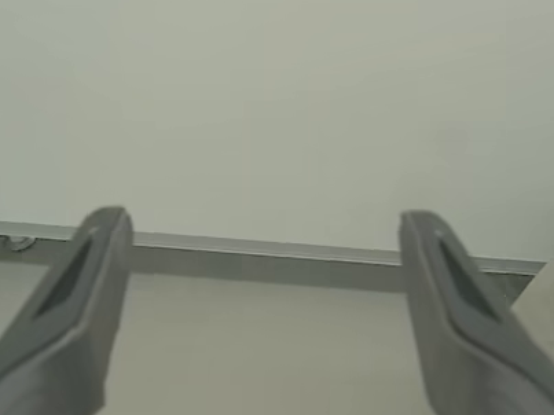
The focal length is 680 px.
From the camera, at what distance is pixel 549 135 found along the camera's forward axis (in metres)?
0.64

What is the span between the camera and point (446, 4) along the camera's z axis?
0.58 m

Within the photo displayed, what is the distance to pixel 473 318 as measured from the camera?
0.285 ft

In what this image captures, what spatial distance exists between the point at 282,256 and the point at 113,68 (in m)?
0.28

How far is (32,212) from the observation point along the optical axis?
74.4 centimetres

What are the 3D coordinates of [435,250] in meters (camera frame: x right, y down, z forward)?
(0.023, 0.006, 0.100)

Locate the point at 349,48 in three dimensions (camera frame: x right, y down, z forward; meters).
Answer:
(0.066, -0.143, 0.605)

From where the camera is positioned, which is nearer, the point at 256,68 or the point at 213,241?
the point at 256,68

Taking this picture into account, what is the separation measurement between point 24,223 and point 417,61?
465 millimetres

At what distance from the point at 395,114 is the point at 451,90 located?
0.182 ft

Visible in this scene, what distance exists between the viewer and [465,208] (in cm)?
70.0

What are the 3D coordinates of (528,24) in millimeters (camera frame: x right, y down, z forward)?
(216, -158, 582)

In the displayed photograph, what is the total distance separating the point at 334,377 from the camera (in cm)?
69.5

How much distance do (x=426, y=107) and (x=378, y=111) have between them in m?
0.04

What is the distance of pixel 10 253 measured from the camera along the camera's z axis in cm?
83.3

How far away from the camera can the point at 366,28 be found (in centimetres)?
59.3

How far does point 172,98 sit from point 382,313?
0.34m

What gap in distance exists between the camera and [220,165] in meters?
0.69

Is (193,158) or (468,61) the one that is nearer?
(468,61)
